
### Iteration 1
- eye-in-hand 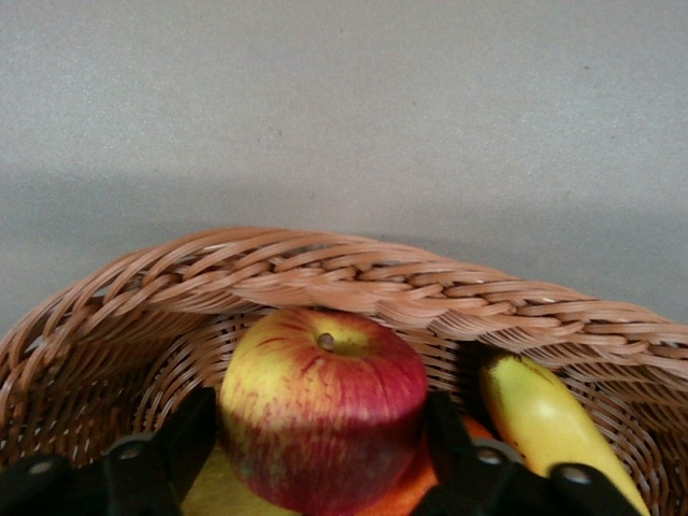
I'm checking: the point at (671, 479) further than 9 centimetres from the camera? yep

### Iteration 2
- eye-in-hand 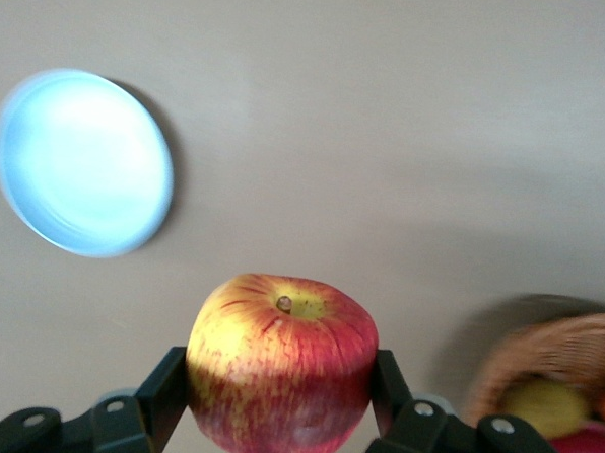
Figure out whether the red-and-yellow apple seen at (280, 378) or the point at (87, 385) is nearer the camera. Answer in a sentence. Checking the point at (87, 385) against the red-and-yellow apple seen at (280, 378), the one with less depth is the red-and-yellow apple seen at (280, 378).
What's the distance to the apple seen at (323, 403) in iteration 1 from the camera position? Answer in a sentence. The estimated depth of the apple seen at (323, 403) in iteration 1 from the camera is 12.4 centimetres.
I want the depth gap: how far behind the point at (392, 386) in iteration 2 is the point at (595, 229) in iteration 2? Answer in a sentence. The distance from the camera to the point at (595, 229) in iteration 2 exceeds that to the point at (392, 386) in iteration 2 by 28.2 centimetres.
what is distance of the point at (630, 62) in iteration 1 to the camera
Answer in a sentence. The point at (630, 62) in iteration 1 appears at a camera distance of 17.2 centimetres.
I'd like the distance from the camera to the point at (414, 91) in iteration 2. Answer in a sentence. The camera's distance to the point at (414, 91) in iteration 2 comes out to 39.9 centimetres.
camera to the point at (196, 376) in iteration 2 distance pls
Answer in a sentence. The camera depth at the point at (196, 376) in iteration 2 is 13.4 centimetres.
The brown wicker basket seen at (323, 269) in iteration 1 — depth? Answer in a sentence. In camera coordinates, the brown wicker basket seen at (323, 269) in iteration 1 has a depth of 12.8 centimetres.
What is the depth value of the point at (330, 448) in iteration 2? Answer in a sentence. The distance from the camera to the point at (330, 448) in iteration 2 is 13.3 centimetres.
